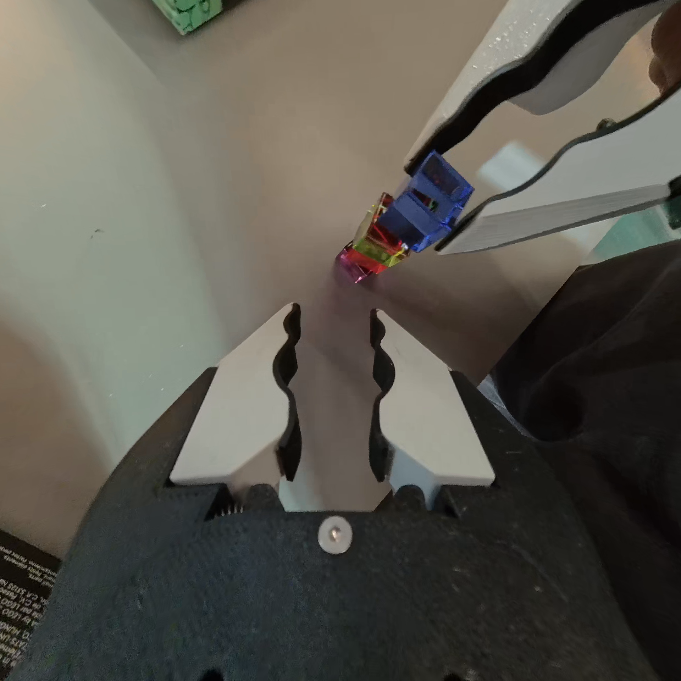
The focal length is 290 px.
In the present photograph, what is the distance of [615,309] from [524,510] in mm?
237

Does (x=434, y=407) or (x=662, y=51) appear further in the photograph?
(x=662, y=51)

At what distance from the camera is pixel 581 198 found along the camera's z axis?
83 mm

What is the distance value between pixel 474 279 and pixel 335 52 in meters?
0.199

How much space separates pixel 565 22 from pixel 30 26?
269mm

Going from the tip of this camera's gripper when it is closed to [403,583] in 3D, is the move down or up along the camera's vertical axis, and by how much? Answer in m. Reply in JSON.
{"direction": "down", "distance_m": 0.052}

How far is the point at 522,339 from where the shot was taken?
0.259m

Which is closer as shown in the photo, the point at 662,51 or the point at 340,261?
the point at 662,51

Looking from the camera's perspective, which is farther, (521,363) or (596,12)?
(521,363)

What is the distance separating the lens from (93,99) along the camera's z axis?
17.1 centimetres

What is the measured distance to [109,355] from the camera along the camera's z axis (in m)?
0.175

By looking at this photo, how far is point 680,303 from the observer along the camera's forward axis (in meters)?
0.177

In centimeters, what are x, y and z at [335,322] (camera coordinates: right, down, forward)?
(-0.4, -1.3, 21.1)

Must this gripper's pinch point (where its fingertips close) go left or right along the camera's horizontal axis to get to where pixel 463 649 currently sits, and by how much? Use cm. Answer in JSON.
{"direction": "right", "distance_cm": 1.7}

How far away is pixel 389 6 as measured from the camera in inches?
8.52

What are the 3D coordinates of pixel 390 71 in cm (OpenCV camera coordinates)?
(3.8, -20.5, 21.8)

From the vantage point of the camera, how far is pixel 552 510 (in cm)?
5.8

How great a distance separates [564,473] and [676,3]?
213 mm

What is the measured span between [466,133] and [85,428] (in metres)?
0.251

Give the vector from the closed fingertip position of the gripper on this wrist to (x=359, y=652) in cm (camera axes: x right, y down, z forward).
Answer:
(0.3, 5.6, -11.4)

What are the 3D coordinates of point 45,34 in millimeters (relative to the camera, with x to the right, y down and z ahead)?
(-170, -176, 165)

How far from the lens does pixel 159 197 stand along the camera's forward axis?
0.594 ft

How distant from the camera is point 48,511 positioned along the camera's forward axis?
0.168 metres

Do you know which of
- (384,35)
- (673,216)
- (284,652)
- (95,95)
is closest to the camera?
(284,652)

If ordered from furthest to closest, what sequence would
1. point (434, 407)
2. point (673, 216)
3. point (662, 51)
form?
point (673, 216), point (662, 51), point (434, 407)

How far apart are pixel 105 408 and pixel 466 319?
26.4cm

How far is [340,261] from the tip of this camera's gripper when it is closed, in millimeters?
68
